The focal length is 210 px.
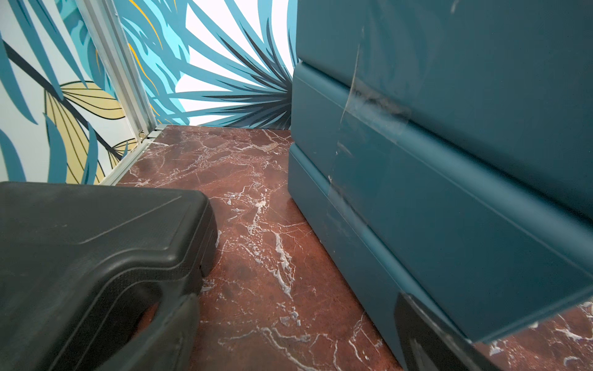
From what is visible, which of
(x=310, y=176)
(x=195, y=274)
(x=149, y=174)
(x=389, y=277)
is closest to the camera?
(x=389, y=277)

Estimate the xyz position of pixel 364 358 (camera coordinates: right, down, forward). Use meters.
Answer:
(0.053, 0.126, 0.160)

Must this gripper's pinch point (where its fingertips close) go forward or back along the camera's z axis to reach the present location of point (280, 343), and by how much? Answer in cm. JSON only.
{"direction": "forward", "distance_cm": 6.8}

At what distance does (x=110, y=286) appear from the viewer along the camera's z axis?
13.2cm

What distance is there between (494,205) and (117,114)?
0.520 m

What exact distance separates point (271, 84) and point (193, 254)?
33.7 cm

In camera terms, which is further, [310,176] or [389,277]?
[310,176]

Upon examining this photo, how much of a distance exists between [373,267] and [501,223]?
0.088m

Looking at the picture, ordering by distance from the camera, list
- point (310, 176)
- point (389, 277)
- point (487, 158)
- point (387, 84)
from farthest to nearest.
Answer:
point (310, 176)
point (389, 277)
point (387, 84)
point (487, 158)

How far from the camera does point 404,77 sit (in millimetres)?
100

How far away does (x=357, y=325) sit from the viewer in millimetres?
176

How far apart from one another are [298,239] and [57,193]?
0.710 ft

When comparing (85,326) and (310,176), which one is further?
(310,176)

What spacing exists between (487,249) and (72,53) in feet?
1.615

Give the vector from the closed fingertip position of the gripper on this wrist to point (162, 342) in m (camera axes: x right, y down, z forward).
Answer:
(-0.047, 0.001, -0.023)

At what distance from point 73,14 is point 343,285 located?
49.2 centimetres

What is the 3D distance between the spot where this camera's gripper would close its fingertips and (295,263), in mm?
121

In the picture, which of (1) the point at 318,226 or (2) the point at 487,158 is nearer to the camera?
(2) the point at 487,158

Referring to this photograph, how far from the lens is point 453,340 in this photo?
0.216 ft

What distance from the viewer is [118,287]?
5.40 inches

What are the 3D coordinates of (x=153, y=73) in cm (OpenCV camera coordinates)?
(-26.4, -19.3, 38.3)

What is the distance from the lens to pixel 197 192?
0.187 meters

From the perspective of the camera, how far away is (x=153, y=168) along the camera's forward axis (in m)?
0.305

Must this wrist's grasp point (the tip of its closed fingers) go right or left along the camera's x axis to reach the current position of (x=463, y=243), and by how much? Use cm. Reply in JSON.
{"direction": "right", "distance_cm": 7.4}

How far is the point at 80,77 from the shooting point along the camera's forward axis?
30.9cm

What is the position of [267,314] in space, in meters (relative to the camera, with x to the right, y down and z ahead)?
(-0.025, 0.104, 0.178)

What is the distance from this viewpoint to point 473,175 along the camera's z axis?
0.084 meters
